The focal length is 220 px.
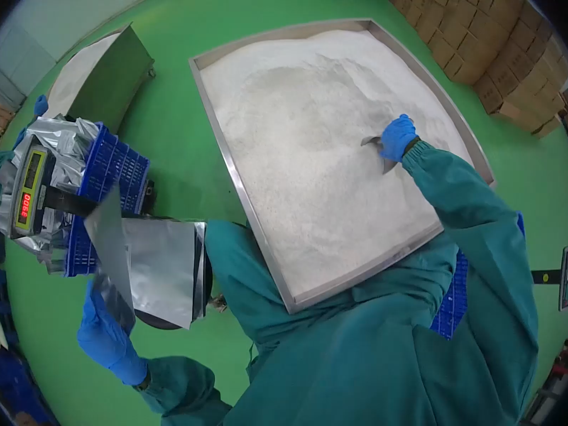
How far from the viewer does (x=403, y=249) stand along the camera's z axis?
1.381ft

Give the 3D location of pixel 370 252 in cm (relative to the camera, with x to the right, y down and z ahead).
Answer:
(21.2, 9.5, 50.2)

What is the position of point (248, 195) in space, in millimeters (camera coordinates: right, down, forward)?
(-74, -36, 458)

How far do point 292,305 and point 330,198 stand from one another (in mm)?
258

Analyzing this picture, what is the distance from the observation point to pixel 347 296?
1.464 feet

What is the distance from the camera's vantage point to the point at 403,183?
1.821ft

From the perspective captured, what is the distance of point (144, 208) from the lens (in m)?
1.003

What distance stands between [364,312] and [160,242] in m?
0.472

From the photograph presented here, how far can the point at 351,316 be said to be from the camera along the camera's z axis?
335 millimetres

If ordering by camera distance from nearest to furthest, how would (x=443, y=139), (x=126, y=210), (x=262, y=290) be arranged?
(x=262, y=290)
(x=443, y=139)
(x=126, y=210)

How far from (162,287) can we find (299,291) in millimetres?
328

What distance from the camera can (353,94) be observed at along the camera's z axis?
19.62 inches

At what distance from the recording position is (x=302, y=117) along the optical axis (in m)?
0.546

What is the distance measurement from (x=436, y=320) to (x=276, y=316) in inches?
25.75

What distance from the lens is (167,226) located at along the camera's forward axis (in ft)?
1.530

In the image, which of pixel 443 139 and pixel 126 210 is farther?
pixel 126 210

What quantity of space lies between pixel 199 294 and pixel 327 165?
0.440 meters

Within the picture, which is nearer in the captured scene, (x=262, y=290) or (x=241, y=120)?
(x=262, y=290)

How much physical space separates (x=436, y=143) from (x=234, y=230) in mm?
595

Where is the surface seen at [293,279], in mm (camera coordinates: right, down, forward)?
(22, 145, 466)

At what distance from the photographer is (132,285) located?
0.447 meters

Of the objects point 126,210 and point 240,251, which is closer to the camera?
point 240,251

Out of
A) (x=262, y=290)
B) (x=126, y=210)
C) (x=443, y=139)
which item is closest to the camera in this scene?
(x=262, y=290)
